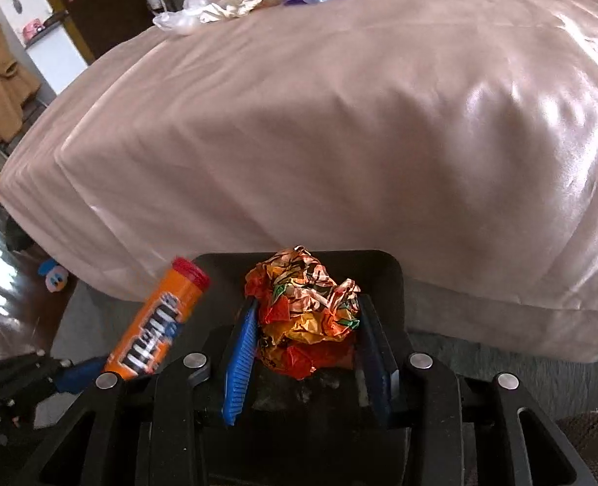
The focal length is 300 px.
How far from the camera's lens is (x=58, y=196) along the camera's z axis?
236 mm

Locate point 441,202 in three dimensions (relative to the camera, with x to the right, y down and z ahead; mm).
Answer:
(70, -20, 136)

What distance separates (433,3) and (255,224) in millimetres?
206

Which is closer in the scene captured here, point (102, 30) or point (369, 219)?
point (369, 219)

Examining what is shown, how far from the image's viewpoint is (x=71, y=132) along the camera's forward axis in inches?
7.98

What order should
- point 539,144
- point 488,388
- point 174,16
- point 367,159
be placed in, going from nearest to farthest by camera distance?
point 488,388, point 539,144, point 367,159, point 174,16

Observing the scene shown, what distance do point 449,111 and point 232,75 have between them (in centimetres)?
11.0

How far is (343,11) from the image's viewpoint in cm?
16.4

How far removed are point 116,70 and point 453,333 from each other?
1.710ft

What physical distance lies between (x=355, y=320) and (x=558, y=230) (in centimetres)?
12.2

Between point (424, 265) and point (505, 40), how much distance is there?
0.518ft

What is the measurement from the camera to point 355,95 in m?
0.10

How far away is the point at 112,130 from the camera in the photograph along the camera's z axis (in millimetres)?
162

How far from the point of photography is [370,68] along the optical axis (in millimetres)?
106

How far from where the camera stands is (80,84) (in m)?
0.40

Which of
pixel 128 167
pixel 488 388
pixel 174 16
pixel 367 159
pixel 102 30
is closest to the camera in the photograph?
pixel 488 388

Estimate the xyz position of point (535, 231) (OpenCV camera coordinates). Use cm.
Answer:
(12.4, -0.5, 12.3)

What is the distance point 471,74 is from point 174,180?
0.561 feet

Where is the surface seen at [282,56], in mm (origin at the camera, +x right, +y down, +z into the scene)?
(-9, -98, 137)

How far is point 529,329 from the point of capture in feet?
0.67

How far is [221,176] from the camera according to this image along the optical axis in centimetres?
16.4

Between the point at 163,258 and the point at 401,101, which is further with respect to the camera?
the point at 163,258

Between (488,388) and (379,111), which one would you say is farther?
(379,111)
